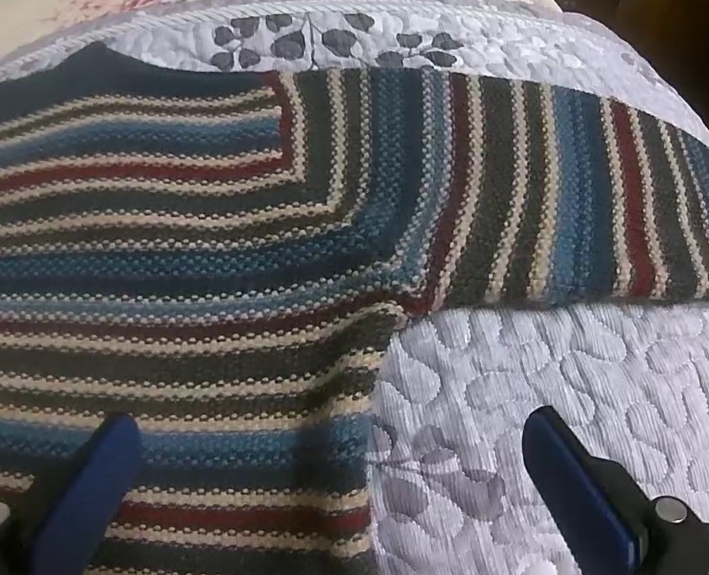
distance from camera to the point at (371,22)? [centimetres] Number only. 34.8
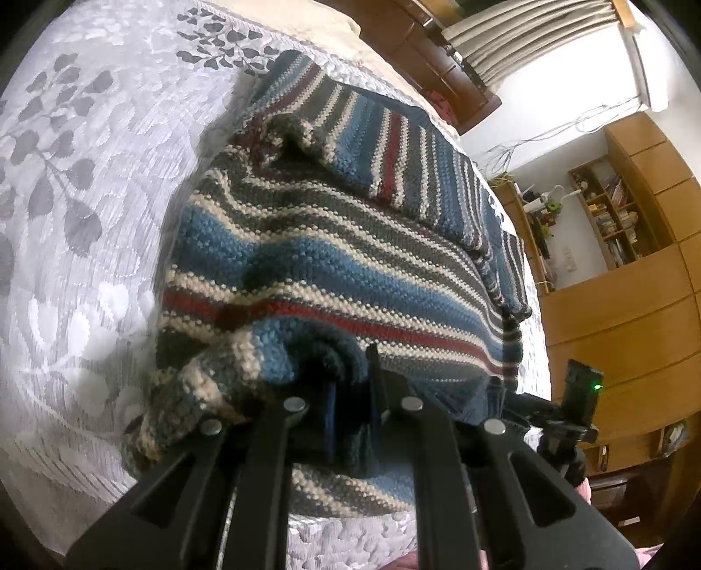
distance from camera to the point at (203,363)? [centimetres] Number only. 8.4
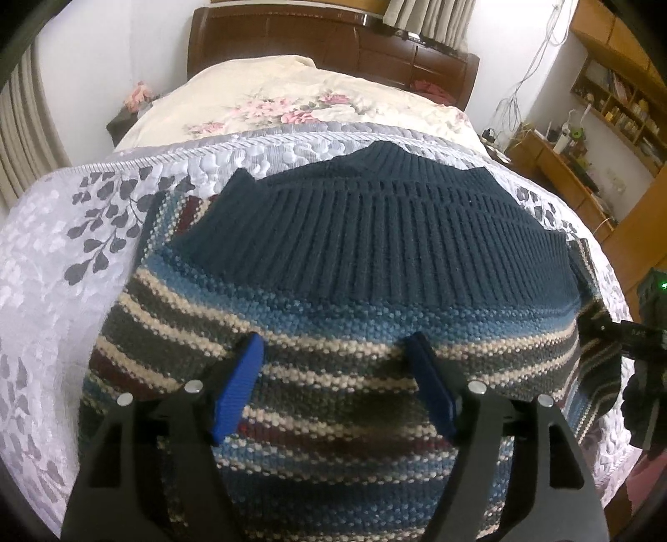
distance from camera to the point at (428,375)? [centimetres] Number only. 8.8
